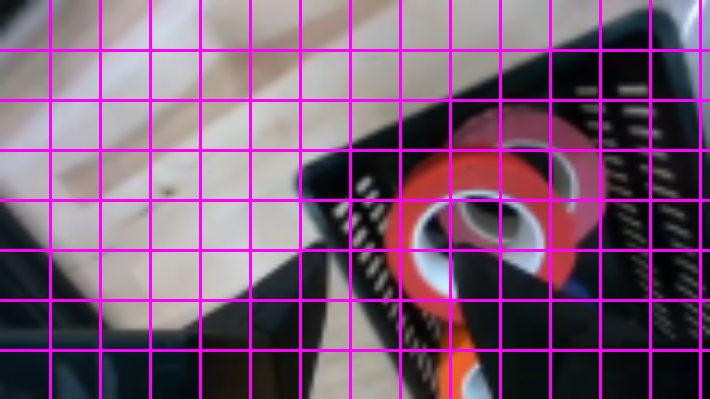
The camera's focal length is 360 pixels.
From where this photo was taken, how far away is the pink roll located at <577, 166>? About 4.9 inches from the camera.
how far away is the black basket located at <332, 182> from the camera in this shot It's roughly 5.0 inches from the lens.
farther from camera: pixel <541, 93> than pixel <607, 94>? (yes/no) yes
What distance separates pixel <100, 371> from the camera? 1.4 inches from the camera.
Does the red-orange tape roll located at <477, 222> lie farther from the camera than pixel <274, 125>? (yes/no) no
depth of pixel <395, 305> The depth is 5.6 inches.
